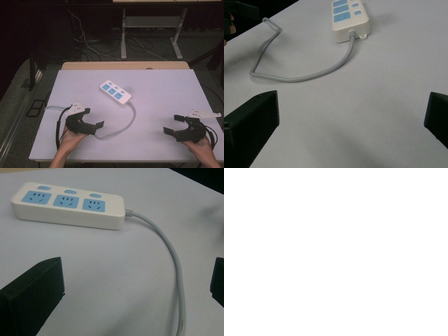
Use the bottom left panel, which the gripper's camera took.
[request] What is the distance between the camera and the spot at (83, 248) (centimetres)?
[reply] 22.4 centimetres
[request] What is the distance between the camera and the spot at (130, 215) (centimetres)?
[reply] 27.5 centimetres
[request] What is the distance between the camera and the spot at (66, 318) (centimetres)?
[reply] 15.8 centimetres
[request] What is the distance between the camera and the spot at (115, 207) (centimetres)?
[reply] 25.5 centimetres
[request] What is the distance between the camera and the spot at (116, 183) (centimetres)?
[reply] 38.3 centimetres
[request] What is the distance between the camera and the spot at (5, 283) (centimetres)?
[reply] 17.4 centimetres
